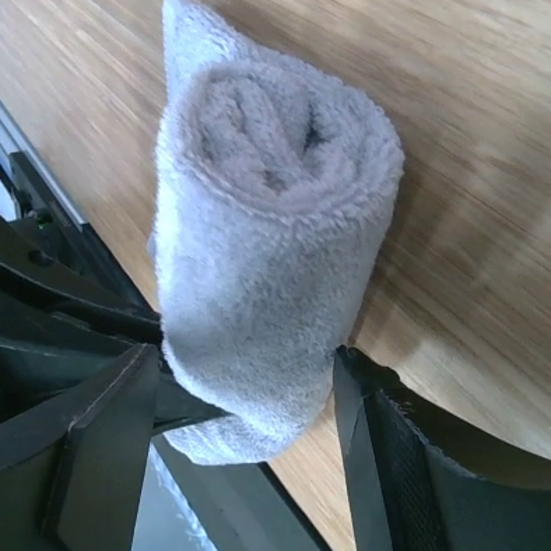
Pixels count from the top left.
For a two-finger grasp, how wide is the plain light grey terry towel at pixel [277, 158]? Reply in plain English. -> The plain light grey terry towel at pixel [277, 158]: about 2.2 in.
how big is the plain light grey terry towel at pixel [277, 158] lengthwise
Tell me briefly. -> Roughly 5.0 in.
